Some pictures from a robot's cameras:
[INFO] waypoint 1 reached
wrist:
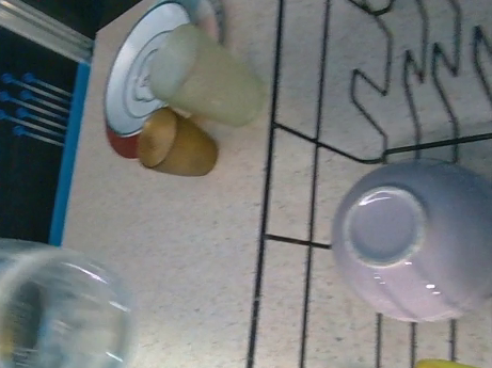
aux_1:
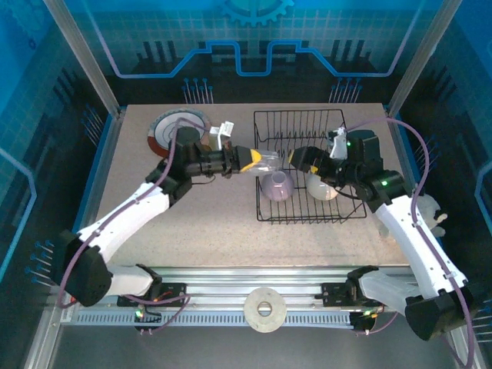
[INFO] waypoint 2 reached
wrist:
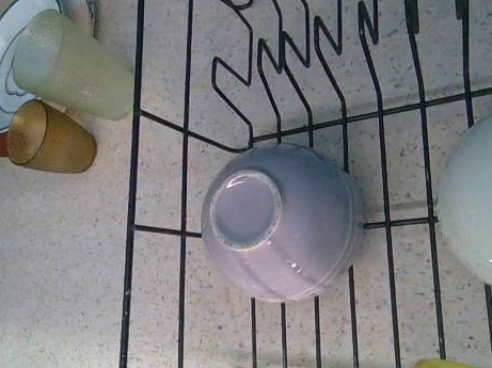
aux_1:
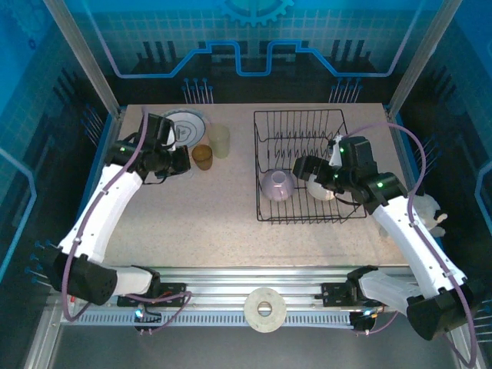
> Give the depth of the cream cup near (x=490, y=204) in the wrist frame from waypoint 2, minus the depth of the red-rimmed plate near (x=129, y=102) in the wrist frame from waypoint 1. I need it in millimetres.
-442
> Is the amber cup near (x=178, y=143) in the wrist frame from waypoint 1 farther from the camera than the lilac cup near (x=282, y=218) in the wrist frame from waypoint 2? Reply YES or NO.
YES
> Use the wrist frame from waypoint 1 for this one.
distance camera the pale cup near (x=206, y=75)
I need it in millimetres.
404
